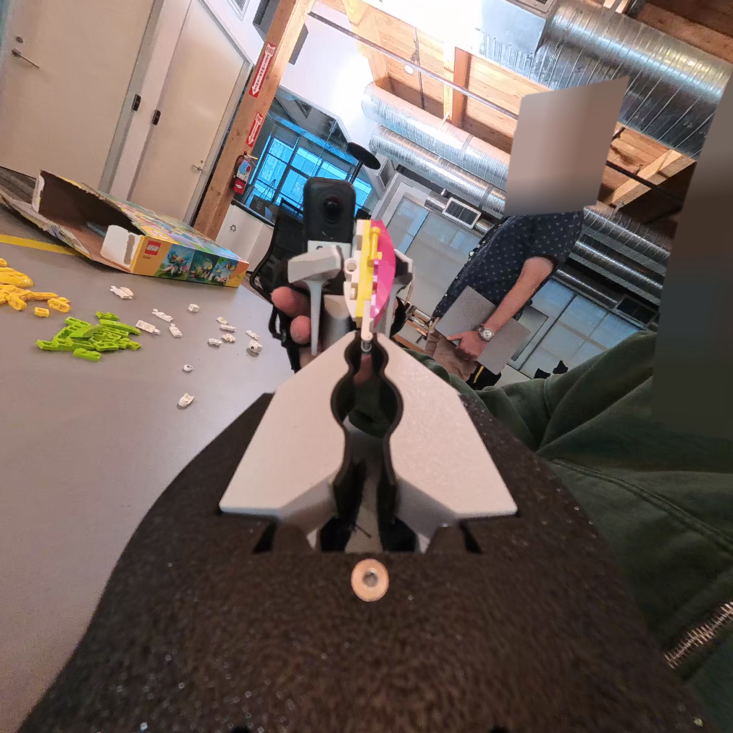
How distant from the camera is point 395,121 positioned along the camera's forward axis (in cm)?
423.9

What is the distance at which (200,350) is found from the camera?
0.354m

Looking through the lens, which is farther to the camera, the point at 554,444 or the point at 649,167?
the point at 649,167

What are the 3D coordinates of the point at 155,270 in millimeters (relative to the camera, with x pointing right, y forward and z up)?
(-321, 468, 146)

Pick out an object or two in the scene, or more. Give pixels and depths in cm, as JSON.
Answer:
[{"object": "worktop", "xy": [99, 436], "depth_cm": 19.3}]

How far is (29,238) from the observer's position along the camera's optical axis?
373mm

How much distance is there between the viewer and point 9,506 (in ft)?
0.458

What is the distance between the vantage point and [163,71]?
328.6cm

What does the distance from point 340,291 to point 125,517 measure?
0.626 ft

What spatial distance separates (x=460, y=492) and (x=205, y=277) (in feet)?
2.072

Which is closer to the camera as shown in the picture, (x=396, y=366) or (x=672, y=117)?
(x=396, y=366)

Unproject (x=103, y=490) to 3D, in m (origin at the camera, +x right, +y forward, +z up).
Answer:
(-0.143, 0.167, -0.067)

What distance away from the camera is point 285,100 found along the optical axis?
469.9cm

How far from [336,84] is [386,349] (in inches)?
213.42

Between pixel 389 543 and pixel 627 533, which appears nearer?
pixel 627 533

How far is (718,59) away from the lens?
5.501 feet

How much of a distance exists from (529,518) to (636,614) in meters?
0.019

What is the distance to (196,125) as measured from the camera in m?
3.991
